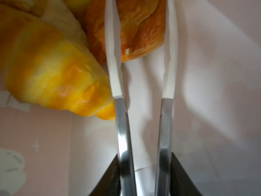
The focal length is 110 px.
far object the brown pastry at column 138, row 30 vs pixel column 18, row 34	The brown pastry at column 138, row 30
distance between the brown pastry at column 138, row 30 and pixel column 143, row 36	0.9 cm
pixel column 162, row 153 distance from viewpoint	7.7 cm
pixel column 125, row 46/pixel column 106, row 179 closer to camera	Pixel column 106, row 179
